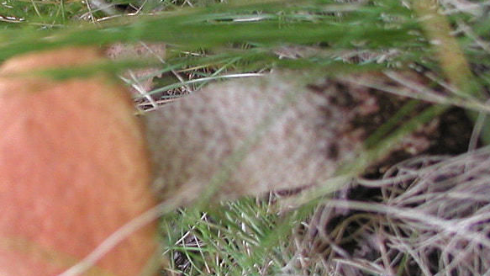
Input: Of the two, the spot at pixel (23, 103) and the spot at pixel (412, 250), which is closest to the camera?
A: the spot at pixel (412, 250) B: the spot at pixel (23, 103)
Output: B
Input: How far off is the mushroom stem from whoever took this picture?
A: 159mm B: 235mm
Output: B
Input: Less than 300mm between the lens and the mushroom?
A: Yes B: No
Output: A
